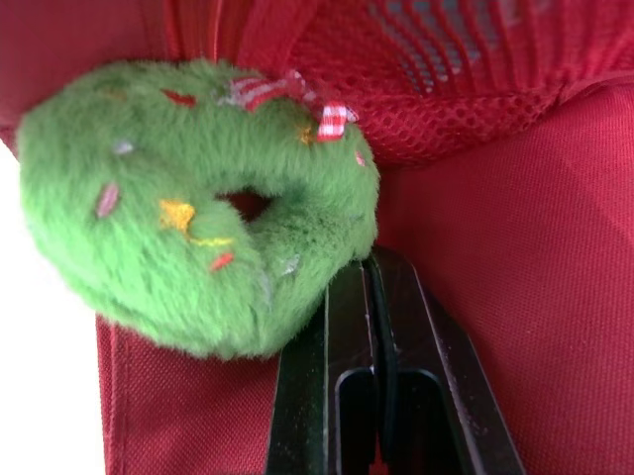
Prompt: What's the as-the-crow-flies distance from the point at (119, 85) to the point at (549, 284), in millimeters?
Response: Close to 86 millimeters.

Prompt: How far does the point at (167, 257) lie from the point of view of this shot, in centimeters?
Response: Estimated at 5.6 centimeters.

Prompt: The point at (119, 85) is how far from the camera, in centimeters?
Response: 5.9 centimeters.

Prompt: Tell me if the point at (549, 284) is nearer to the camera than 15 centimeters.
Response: Yes.

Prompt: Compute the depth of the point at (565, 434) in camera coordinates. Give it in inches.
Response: Approximately 2.5 inches.

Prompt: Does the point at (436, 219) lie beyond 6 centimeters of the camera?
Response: Yes.

